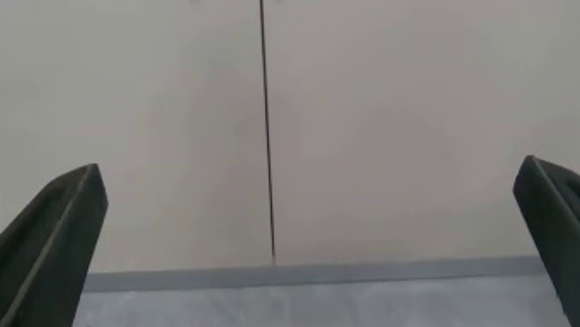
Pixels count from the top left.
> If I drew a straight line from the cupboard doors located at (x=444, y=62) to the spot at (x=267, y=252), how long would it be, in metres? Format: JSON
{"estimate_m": 0.369}
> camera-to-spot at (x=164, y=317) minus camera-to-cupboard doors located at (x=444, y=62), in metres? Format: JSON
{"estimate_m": 0.275}
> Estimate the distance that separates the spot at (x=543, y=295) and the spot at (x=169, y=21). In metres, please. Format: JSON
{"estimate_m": 0.748}
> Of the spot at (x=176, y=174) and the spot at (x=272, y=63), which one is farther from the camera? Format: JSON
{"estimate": "spot at (x=176, y=174)"}
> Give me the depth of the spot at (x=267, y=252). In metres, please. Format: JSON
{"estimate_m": 0.807}
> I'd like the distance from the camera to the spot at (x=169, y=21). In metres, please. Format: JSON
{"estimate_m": 0.564}
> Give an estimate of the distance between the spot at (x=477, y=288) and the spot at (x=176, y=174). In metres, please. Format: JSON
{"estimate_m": 0.557}
